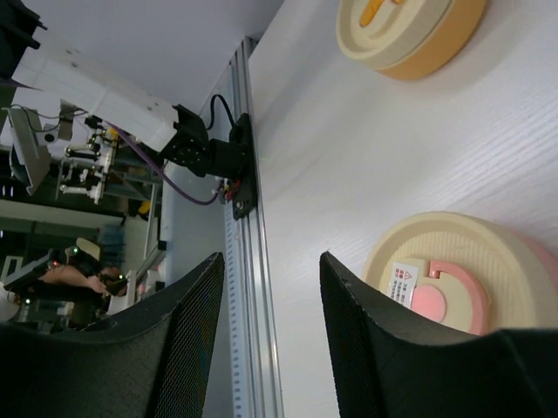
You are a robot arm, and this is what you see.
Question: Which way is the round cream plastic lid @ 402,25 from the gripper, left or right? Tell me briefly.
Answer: Easy: right.

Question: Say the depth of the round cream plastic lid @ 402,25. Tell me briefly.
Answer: About 25.8 centimeters from the camera.

